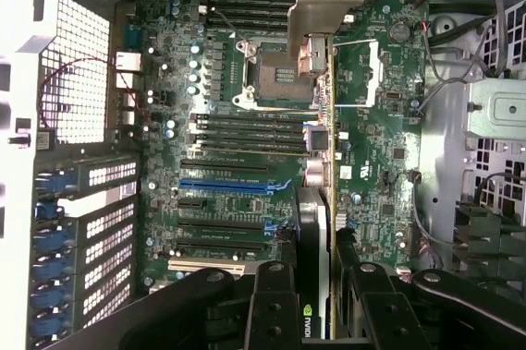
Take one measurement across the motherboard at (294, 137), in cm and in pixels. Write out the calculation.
Physical size ~ 28.5 cm
Endpoints: (141, 134), (419, 141)
Size in the image = sqrt((419 - 141)**2 + (141 - 134)**2) = 278 px
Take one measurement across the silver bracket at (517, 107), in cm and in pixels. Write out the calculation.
Physical size ~ 4.8 cm
Endpoints: (516, 140), (519, 81)
Size in the image = sqrt((519 - 516)**2 + (140 - 81)**2) = 59 px
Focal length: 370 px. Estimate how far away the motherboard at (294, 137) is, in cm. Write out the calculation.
Distance from the camera = focal length * physical size / size in the image = 370 * 28.5 / 278 = 37.9 cm
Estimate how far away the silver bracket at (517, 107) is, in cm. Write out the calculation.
Distance from the camera = focal length * physical size / size in the image = 370 * 4.8 / 59 = 30.1 cm
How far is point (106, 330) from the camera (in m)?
0.078
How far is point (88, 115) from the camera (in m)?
0.309
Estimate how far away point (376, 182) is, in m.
0.373
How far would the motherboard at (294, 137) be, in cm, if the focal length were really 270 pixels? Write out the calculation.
Distance from the camera = focal length * physical size / size in the image = 270 * 28.5 / 278 = 27.7 cm
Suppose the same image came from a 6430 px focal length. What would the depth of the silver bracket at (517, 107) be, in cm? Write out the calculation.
Distance from the camera = focal length * physical size / size in the image = 6430 * 4.8 / 59 = 523.1 cm
